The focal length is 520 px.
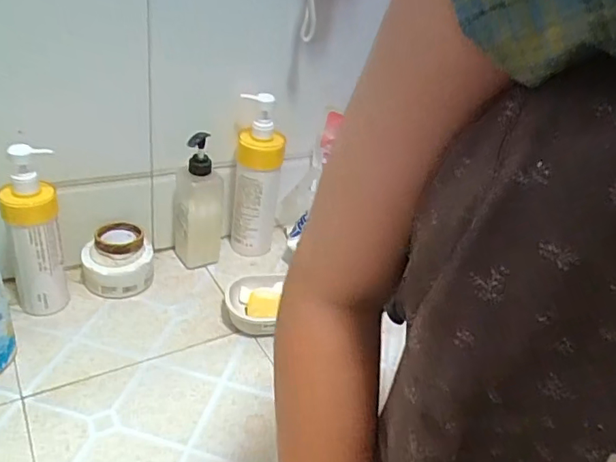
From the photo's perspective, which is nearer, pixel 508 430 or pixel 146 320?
pixel 508 430

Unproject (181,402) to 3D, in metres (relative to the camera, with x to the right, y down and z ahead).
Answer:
(-0.157, 0.213, 0.642)

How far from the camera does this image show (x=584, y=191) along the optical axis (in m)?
0.191

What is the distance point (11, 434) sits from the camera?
0.573 m

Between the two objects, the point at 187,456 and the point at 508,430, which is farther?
the point at 187,456

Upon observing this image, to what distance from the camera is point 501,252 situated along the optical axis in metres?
0.207

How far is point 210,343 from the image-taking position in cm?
74.3

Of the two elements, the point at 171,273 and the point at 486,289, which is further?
the point at 171,273

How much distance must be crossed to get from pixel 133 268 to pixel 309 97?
1.650 feet

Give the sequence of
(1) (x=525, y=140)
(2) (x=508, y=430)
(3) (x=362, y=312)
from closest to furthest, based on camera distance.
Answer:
1. (1) (x=525, y=140)
2. (2) (x=508, y=430)
3. (3) (x=362, y=312)

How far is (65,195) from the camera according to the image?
770 millimetres

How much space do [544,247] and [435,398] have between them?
8.5cm

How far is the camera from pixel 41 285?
705 millimetres

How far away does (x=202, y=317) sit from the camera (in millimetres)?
783

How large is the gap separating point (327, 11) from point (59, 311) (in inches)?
24.64

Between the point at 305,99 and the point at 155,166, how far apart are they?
0.361 meters

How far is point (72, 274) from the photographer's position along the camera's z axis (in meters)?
0.828

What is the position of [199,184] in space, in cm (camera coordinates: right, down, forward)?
(-16.5, -7.1, 78.6)

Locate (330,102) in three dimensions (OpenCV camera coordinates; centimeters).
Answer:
(4.9, -27.8, 112.1)

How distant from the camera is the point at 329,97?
3.627ft

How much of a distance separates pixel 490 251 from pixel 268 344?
0.588 metres

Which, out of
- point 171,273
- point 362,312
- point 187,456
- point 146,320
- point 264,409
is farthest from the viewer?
point 171,273

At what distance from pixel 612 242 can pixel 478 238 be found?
0.156ft
